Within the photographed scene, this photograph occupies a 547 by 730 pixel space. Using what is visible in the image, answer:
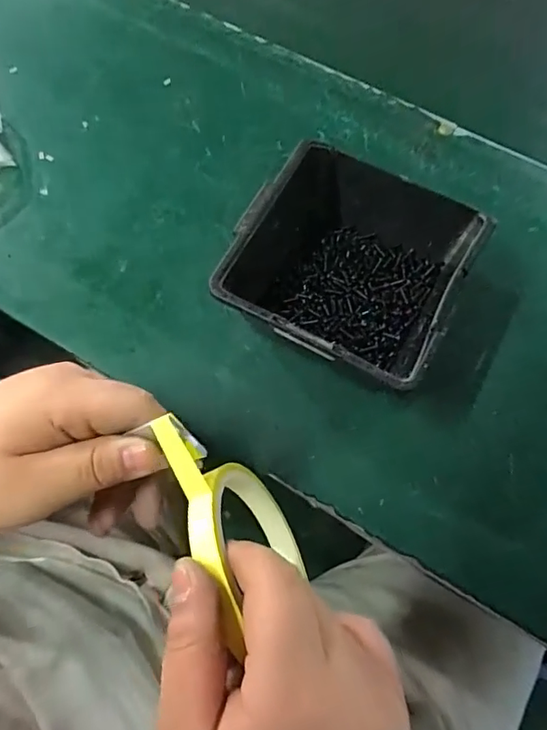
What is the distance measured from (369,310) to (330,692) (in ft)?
0.695

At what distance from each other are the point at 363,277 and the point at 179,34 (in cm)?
25.8

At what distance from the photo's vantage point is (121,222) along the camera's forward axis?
356 mm

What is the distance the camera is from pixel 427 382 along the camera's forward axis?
316 mm

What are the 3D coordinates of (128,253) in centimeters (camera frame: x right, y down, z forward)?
(-9.7, -7.5, 34.9)

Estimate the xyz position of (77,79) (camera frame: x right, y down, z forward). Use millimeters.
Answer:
(-152, -221, 404)

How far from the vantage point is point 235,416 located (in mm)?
311

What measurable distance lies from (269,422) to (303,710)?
0.560 feet

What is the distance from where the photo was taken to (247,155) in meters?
0.371

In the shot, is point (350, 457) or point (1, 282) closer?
point (350, 457)

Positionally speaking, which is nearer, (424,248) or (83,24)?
(424,248)

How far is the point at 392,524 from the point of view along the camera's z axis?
0.946ft

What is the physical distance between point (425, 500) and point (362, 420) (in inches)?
2.24

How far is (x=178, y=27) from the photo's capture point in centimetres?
41.6

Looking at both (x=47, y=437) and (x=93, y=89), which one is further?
(x=93, y=89)

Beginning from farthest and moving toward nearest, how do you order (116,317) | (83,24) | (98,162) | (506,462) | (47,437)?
(83,24) > (98,162) > (116,317) > (506,462) > (47,437)

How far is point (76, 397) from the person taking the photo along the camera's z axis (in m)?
0.226

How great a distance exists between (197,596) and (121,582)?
215 millimetres

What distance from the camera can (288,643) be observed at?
165mm

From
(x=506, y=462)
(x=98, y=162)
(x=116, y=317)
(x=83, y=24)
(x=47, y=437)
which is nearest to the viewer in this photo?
(x=47, y=437)

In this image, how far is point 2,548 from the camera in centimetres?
37.5

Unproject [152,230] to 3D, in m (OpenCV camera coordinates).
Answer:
(-0.083, -0.092, 0.356)

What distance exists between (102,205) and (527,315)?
29.3 cm
